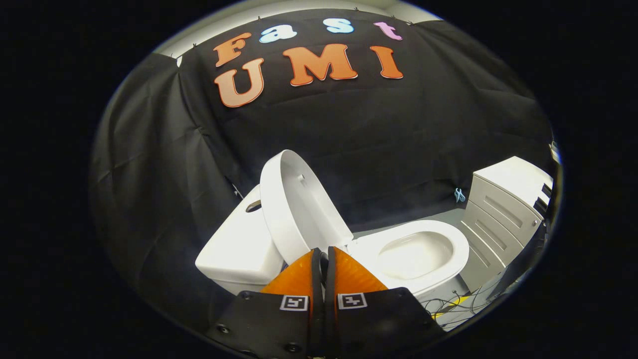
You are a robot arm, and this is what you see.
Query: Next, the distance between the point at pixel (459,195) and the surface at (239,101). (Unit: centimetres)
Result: 180.4 centimeters
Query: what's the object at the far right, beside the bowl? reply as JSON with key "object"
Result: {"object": "white drawer-like unit"}
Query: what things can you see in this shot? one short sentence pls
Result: A white toilet with its lid up, a white drawer-like unit, colored letters on a black cloth, some cables and the gripper's fingers.
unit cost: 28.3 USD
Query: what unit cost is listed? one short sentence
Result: The listed unit cost is 28.3 USD.
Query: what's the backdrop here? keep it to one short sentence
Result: The scene is set in front of a black cloth hung up as a backdrop.
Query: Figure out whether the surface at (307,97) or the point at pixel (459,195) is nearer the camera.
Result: The surface at (307,97)
